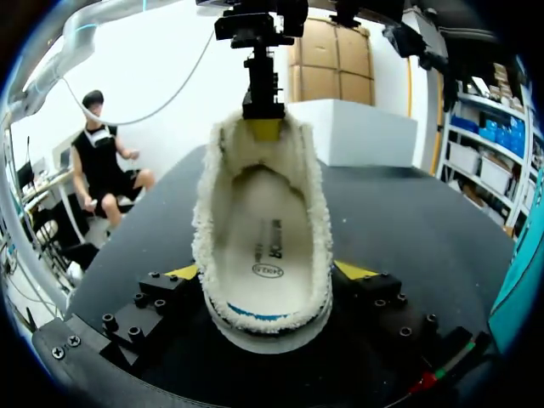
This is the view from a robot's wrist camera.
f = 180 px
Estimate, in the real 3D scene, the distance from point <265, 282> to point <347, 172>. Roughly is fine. 12 inches
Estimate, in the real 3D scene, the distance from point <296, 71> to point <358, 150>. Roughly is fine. 47 inches
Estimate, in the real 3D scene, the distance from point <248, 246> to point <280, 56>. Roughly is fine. 64 inches
